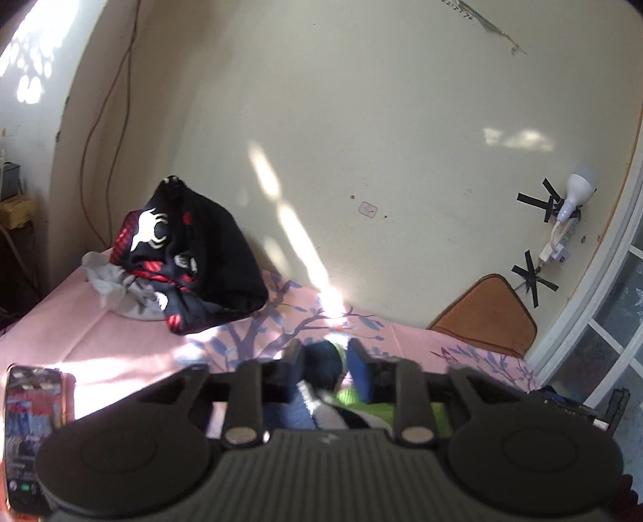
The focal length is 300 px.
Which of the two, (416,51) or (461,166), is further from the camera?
(461,166)

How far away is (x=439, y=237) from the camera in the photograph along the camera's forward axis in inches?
23.27

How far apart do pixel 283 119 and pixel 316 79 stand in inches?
3.64

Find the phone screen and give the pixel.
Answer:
(34,433)

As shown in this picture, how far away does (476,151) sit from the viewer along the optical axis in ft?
1.68

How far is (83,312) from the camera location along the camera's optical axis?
0.29m

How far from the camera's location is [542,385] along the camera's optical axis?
756 mm

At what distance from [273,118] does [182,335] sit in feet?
1.24

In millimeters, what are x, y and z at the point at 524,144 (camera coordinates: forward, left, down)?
(504, -426, -281)

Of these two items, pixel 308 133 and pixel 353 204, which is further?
pixel 353 204

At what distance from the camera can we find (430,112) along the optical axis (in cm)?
47.4

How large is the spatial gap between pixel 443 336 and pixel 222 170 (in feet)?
1.97

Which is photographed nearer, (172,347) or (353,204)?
(172,347)

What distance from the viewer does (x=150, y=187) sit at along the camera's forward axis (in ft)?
1.61

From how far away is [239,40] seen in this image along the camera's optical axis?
0.39m

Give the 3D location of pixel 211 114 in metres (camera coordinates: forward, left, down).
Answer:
(0.447, 0.203, -0.282)

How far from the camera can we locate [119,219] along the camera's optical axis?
0.51m

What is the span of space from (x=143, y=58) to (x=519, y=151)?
0.78 metres
